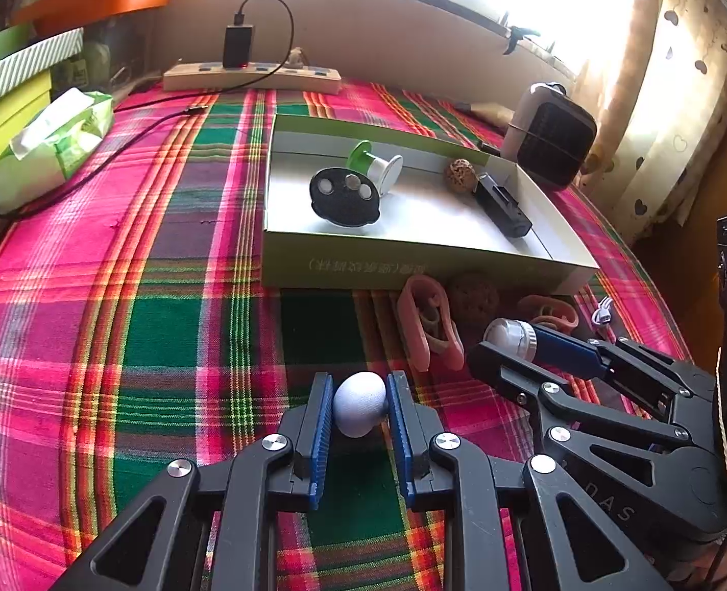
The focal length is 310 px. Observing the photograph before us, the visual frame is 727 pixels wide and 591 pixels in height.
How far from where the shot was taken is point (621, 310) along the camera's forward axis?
0.796 ft

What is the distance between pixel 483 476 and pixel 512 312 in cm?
14.3

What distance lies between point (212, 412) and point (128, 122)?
0.319m

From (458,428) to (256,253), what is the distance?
5.32 inches

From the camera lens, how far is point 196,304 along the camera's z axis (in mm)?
134

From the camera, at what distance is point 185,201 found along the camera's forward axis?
17.4 cm

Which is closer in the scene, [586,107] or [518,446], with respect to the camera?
[518,446]

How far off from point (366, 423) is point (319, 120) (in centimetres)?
21.6

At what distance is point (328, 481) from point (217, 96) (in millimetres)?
411

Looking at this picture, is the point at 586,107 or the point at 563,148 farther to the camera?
the point at 586,107

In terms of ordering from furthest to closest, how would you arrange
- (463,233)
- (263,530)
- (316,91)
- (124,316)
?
1. (316,91)
2. (463,233)
3. (124,316)
4. (263,530)

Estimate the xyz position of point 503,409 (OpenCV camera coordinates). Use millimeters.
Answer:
(71, 58, 142)

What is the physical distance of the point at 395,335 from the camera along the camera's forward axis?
154 millimetres

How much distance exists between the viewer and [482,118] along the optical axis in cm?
50.2

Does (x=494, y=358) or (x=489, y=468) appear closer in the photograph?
(x=489, y=468)

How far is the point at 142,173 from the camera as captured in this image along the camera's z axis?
7.16 inches

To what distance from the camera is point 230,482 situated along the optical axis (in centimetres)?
5.9

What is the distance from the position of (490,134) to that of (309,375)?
20.76 inches

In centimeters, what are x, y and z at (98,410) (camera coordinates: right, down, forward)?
(-11.0, 4.7, 9.0)

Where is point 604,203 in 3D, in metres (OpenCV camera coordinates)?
(0.732, -0.283, 0.721)

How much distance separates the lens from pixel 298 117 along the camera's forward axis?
21.1cm

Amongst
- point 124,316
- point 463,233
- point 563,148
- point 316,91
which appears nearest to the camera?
point 124,316

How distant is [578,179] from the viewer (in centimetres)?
47.4
